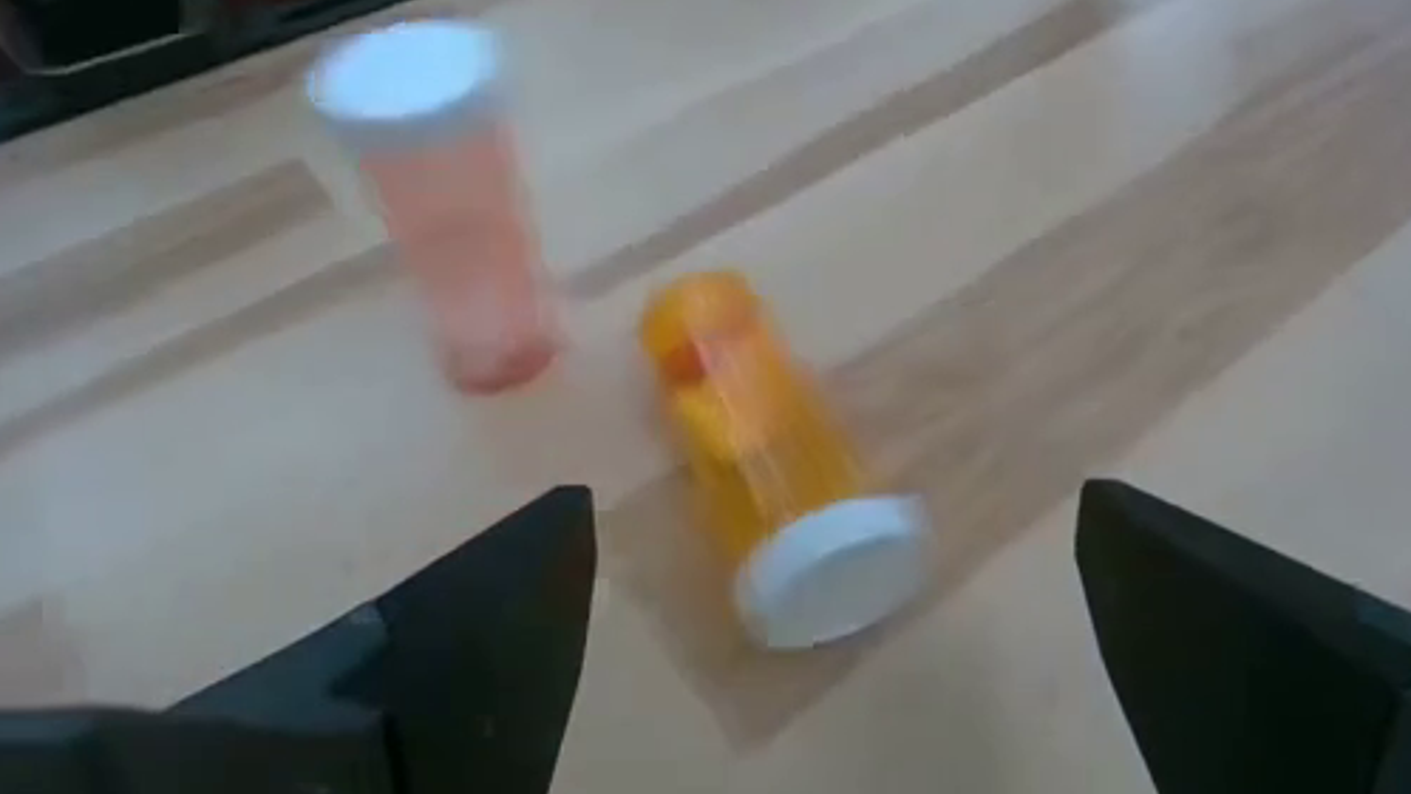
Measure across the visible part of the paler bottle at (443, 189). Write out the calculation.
Real size ≈ 6.6 cm
Edge pixels: (389, 27), (509, 388)
Apparent size = √((509 - 389)² + (388 - 27)²) = 380 px
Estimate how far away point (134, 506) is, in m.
0.160
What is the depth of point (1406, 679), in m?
0.060
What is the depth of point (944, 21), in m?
0.261
